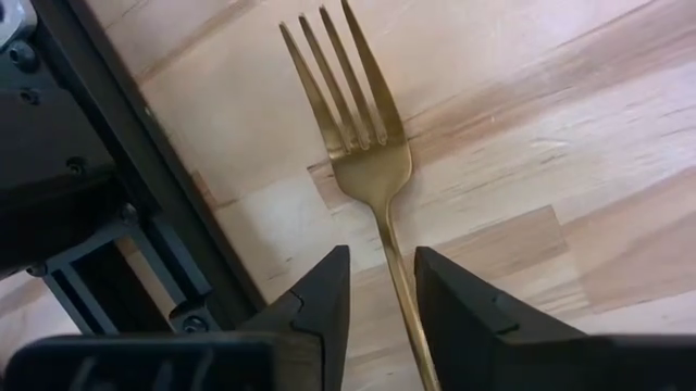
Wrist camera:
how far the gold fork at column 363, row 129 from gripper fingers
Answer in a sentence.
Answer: The gold fork at column 363, row 129 is 4.3cm away.
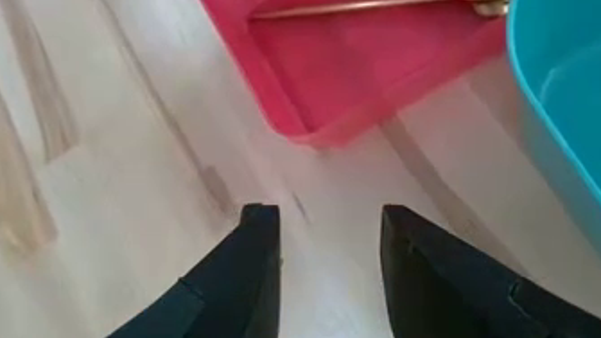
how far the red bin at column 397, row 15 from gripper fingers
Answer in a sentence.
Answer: The red bin at column 397, row 15 is 26.7cm away.
